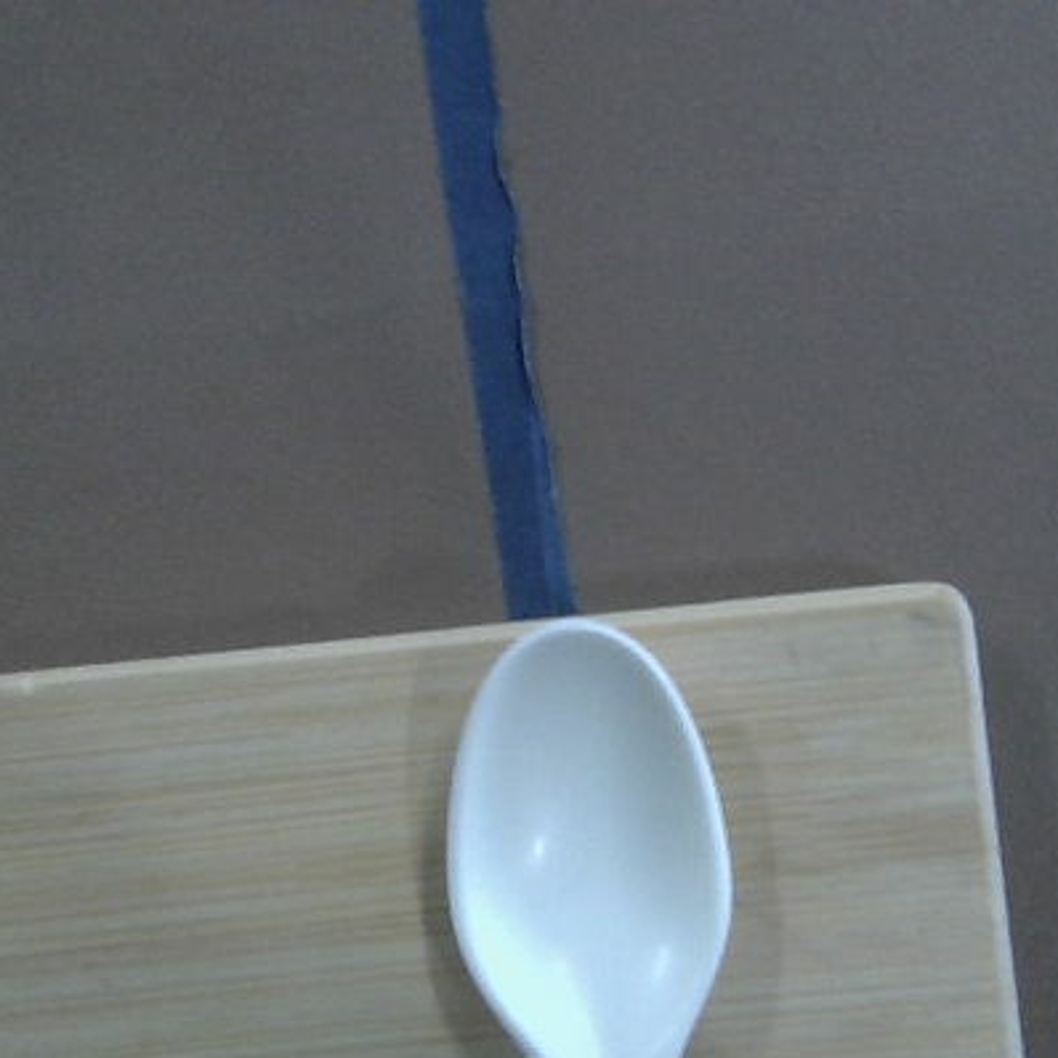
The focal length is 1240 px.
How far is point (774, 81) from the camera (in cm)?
17.4
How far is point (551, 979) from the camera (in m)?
0.144
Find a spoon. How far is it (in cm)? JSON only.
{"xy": [588, 844], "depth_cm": 14.7}
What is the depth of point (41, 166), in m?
0.173
